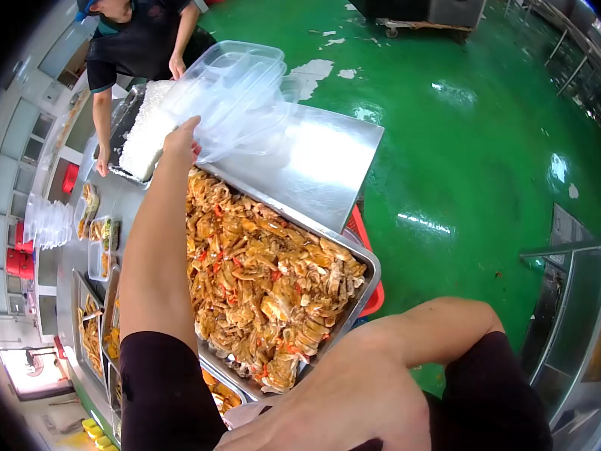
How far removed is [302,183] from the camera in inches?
18.94

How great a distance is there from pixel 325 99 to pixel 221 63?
1241mm

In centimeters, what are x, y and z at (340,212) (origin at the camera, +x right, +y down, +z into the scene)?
(7.7, -2.5, 44.3)

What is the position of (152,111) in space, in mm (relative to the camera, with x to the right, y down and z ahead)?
(-526, -399, 613)

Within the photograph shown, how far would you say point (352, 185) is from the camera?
1.477 ft

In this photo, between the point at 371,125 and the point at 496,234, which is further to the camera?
the point at 496,234

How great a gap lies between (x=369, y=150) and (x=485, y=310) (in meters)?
0.384

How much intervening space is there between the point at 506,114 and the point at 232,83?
2.239 metres

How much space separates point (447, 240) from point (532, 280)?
846 millimetres

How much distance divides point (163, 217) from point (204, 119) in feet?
0.982

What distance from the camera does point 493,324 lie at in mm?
174

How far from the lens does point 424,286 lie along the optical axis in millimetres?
1174

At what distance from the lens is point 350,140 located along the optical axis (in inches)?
18.66

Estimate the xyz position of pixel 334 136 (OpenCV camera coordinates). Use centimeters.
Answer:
(7.2, -20.0, 48.5)

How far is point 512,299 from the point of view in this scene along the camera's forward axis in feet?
3.284

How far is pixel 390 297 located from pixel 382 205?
56.0cm

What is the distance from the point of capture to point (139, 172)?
0.587m

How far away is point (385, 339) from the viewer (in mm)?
117

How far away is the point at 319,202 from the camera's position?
0.458 metres
